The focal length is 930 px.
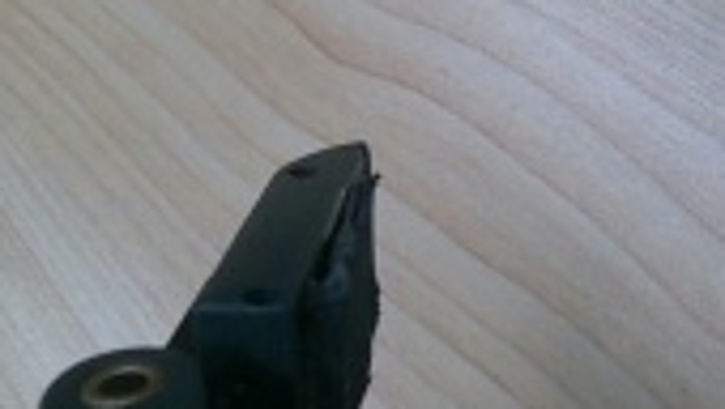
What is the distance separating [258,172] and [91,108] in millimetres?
45

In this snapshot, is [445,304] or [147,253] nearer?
[445,304]

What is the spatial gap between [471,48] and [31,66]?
0.331 ft

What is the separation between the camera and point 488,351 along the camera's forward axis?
0.156 metres

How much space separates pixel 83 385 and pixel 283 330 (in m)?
0.015

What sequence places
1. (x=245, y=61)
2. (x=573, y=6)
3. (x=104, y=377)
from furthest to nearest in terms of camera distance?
(x=245, y=61), (x=573, y=6), (x=104, y=377)

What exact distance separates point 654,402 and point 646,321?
13mm

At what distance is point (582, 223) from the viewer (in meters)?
0.159

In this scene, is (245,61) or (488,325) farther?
(245,61)

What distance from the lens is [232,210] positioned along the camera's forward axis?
0.602 feet

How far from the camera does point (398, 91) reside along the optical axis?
182 millimetres

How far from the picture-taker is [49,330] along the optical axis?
186 millimetres

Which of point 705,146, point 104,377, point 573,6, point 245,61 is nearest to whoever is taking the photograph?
point 104,377

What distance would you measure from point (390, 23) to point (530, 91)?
35mm

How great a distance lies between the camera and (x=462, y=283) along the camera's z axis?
162 millimetres

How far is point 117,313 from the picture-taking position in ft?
0.599

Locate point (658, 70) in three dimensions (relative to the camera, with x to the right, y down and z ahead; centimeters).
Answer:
(5.5, -2.5, 16.6)

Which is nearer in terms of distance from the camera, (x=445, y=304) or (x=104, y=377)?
(x=104, y=377)

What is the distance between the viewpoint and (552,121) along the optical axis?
0.553 ft

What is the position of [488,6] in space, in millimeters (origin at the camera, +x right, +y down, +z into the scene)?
(26, -40, 183)

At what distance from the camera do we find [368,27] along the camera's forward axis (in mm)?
191

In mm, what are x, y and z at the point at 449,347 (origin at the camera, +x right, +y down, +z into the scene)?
(15, 24, 158)

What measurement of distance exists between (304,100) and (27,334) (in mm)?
68
